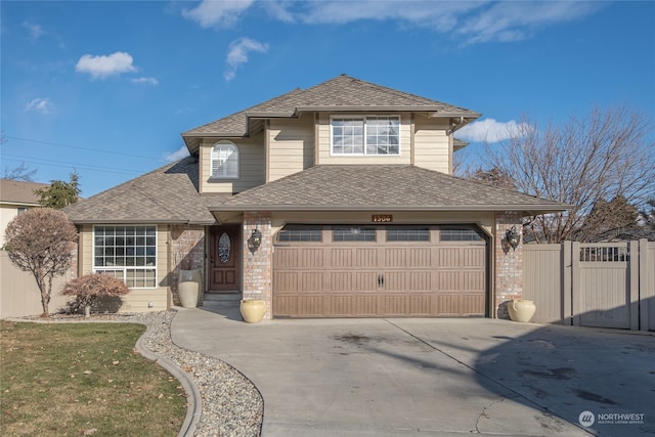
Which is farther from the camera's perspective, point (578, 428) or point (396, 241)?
point (396, 241)

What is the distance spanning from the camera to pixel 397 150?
13.7 meters

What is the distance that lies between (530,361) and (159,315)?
9493 millimetres

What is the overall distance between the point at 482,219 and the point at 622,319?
3.79 metres

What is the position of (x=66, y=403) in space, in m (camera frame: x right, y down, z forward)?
(-3.12, 2.21, 5.60)

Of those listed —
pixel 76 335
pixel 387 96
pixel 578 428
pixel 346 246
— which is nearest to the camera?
pixel 578 428

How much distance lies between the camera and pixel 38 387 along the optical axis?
6.25m

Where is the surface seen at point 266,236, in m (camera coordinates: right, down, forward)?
(-1.48, 0.45, 11.44)

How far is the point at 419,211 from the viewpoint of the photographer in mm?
11570

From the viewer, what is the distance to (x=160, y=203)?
1466 cm

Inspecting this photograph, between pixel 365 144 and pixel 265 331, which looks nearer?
pixel 265 331

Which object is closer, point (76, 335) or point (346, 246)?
point (76, 335)

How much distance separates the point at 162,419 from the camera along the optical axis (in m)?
5.14

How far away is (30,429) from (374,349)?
5356 millimetres

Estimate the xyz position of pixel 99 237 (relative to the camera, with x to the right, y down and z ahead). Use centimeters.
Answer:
(-664, 57, 1369)

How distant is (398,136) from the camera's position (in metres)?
13.7

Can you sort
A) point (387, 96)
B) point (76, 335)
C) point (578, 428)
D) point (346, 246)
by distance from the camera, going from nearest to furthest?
1. point (578, 428)
2. point (76, 335)
3. point (346, 246)
4. point (387, 96)

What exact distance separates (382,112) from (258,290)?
20.0ft

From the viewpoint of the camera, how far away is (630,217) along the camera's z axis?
54.6 feet

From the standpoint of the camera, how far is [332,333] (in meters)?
10.1

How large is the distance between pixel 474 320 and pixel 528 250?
225 cm

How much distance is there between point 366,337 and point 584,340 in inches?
172

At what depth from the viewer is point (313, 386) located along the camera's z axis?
20.7 ft
